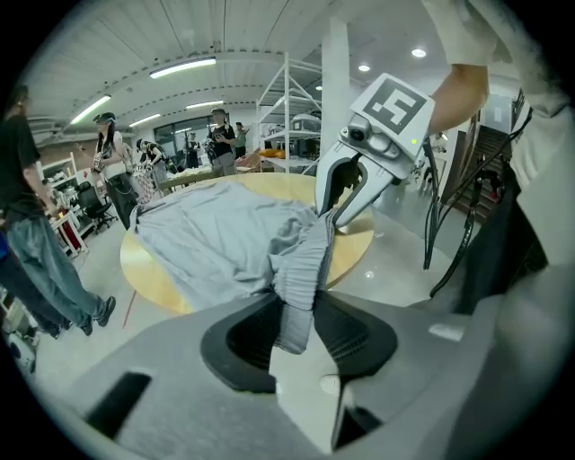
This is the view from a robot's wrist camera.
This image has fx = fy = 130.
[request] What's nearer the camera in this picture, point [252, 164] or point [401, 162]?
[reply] point [401, 162]
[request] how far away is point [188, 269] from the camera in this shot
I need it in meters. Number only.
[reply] 0.12
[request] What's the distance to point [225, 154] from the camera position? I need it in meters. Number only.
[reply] 1.89
